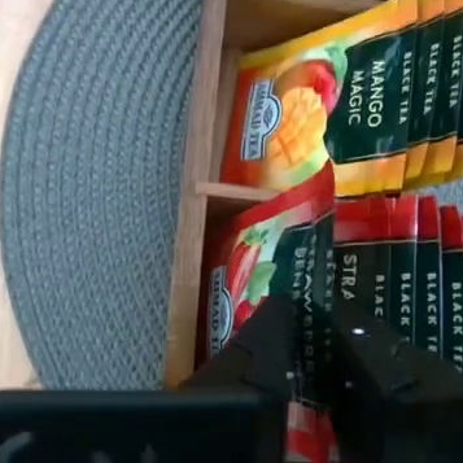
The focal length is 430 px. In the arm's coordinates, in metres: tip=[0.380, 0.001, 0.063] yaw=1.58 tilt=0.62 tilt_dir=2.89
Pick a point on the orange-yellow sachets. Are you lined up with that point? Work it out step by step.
Orange-yellow sachets: pixel (378, 106)
Going straight down, the gripper lands at: (263, 316)
Error right in the image ≈ 0.021 m
Error up in the image ≈ 0.056 m
Image right, in the arm's axes = (cos(yaw), sin(yaw)) = (cos(1.58), sin(1.58)) = (-0.009, 1.000)
Image up, in the arm's axes = (-sin(yaw), cos(yaw)) = (-1.000, -0.009)
Move = error right × image right + error up × image up = 0.021 × (-0.009, 1.000) + 0.056 × (-1.000, -0.009) = (-0.056, 0.020) m
Goal = tip + move = (0.380, 0.001) + (-0.056, 0.020) = (0.324, 0.021) m
Length of the move = √((-0.056)² + 0.020²) = 0.059 m
Lined up (within 0.02 m)? 0.059 ≥ 0.02, so no
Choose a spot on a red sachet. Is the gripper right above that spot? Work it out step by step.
Red sachet: pixel (302, 276)
Going straight down, the gripper lands at: (263, 316)
Error right in the image ≈ -0.004 m
Error up in the image ≈ 0.006 m
Image right, in the arm's axes = (cos(yaw), sin(yaw)) = (cos(1.58), sin(1.58)) = (-0.009, 1.000)
Image up, in the arm's axes = (-sin(yaw), cos(yaw)) = (-1.000, -0.009)
Move = error right × image right + error up × image up = -0.004 × (-0.009, 1.000) + 0.006 × (-1.000, -0.009) = (-0.006, -0.004) m
Goal = tip + move = (0.380, 0.001) + (-0.006, -0.004) = (0.374, -0.003) m
Length of the move = √((-0.006)² + (-0.004)²) = 0.007 m
Lined up (within 0.02 m)? 0.007 < 0.02, so yes
